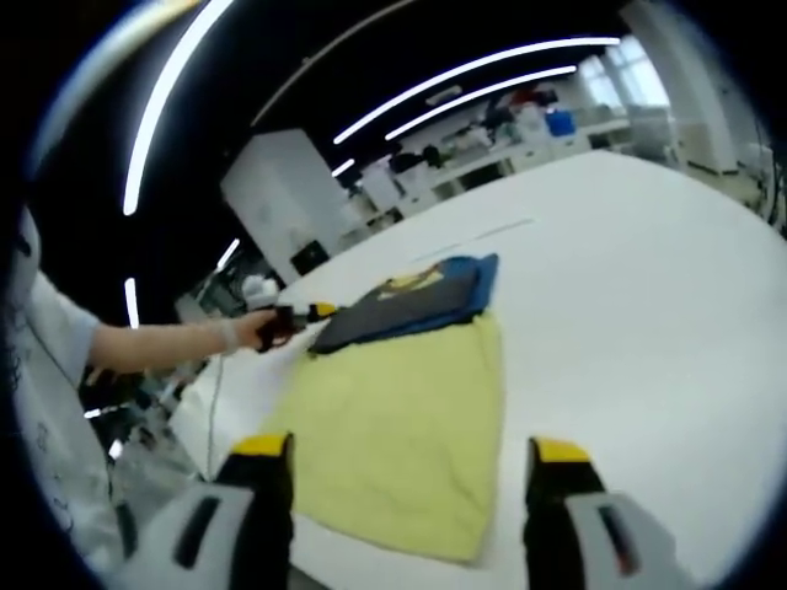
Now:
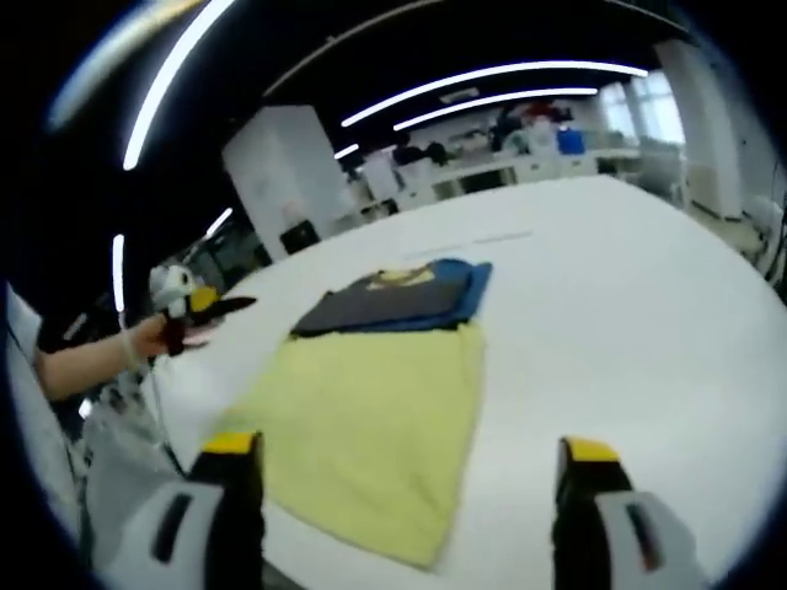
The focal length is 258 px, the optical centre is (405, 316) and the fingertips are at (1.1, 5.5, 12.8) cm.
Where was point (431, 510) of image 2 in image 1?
[469, 504]
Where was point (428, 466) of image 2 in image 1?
[459, 462]
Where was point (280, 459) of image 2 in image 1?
[312, 474]
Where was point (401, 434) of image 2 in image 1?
[427, 435]
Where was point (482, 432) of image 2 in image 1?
[509, 422]
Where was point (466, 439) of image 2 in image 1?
[497, 430]
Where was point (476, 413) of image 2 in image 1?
[501, 405]
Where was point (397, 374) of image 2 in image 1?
[418, 376]
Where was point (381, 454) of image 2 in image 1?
[412, 457]
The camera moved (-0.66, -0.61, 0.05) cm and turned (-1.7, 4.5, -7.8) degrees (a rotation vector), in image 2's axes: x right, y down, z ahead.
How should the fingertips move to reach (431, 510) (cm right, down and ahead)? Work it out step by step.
Match in image 1: (469, 504)
Lens distortion: too large to triangulate
Estimated depth ≈ 13.9 cm
Right of the camera ≈ 1.7 cm
Down from the camera ≈ 13.2 cm
From the fingertips = (right, down, depth) − fingertips = (1.7, 13.2, 13.9) − (1.1, 5.5, 12.8) = (0.6, 7.7, 1.1) cm
Between the fingers? no
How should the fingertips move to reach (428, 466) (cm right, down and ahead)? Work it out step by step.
Match in image 1: (459, 462)
Lens distortion: too large to triangulate
Estimated depth ≈ 16.9 cm
Right of the camera ≈ 1.7 cm
Down from the camera ≈ 11.2 cm
From the fingertips = (right, down, depth) − fingertips = (1.7, 11.2, 16.9) − (1.1, 5.5, 12.8) = (0.6, 5.7, 4.1) cm
Between the fingers? no
